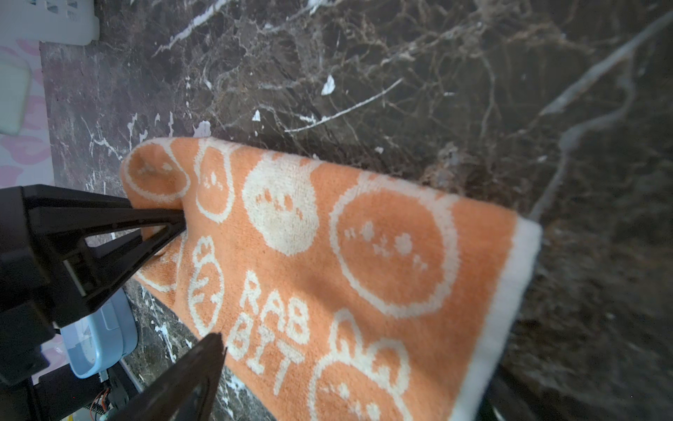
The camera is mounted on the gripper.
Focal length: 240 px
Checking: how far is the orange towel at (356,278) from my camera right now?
10.2 cm
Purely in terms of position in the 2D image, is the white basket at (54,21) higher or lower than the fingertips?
higher
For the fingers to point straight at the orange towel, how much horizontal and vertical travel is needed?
1.0 cm to the right; 1.7 cm up
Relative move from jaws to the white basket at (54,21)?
25.9 cm to the left; 13.7 cm up; 21.3 cm forward
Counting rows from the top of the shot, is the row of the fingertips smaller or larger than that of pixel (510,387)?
smaller
